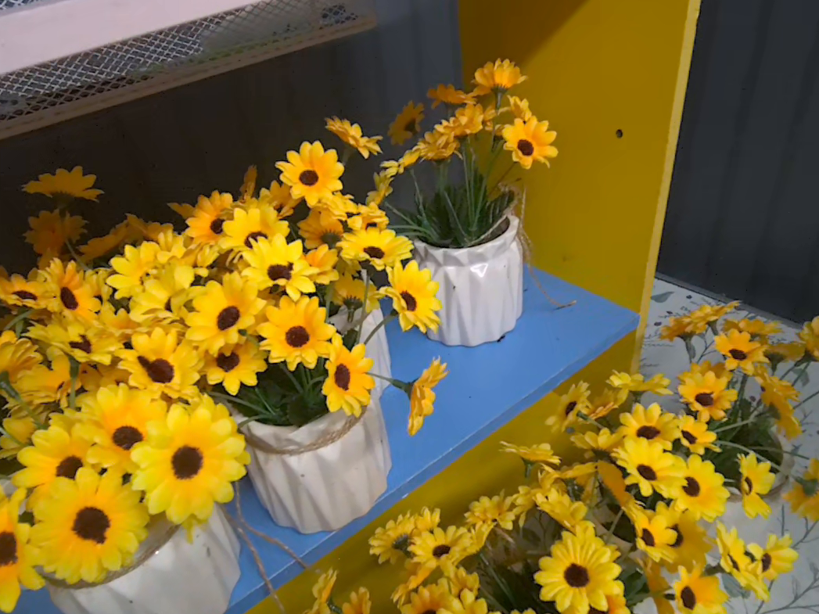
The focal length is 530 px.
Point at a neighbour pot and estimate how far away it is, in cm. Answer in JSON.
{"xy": [316, 468], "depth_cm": 28.7}
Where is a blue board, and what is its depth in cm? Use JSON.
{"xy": [504, 374], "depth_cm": 39.4}
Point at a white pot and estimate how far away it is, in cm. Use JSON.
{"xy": [478, 273], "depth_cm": 39.1}
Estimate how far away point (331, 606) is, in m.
0.32
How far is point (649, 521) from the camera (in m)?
0.31
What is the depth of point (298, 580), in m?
0.32
